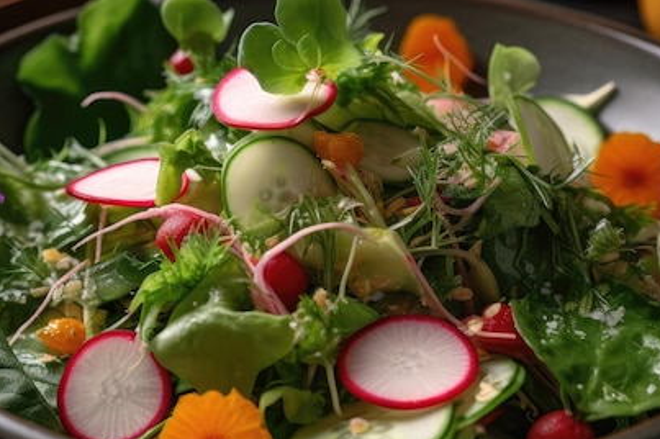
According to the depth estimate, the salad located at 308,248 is 520 millimeters from the camera.
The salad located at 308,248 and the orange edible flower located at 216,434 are 66 millimeters apart.
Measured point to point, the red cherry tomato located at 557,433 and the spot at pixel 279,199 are 99 millimeters apart.
